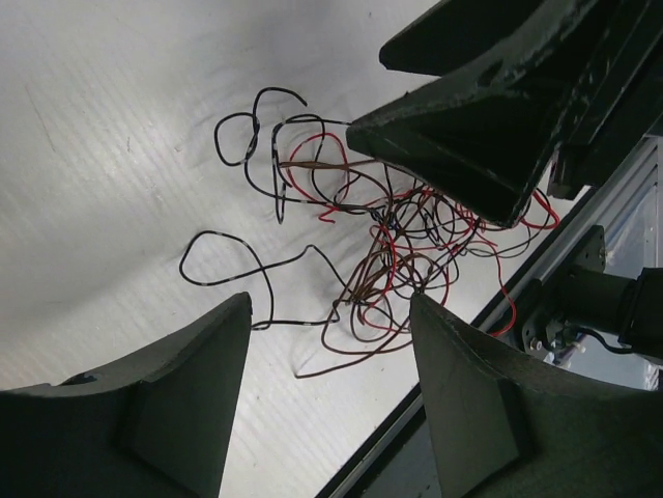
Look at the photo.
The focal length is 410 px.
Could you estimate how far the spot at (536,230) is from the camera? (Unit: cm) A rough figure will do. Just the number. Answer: 41
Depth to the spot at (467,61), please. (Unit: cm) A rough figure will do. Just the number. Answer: 19
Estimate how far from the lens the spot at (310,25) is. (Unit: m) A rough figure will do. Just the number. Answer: 0.21
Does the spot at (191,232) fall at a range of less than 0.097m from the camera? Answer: nope
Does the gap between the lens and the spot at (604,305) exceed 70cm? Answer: nope
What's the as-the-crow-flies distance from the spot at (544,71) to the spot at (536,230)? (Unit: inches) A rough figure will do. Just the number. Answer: 13
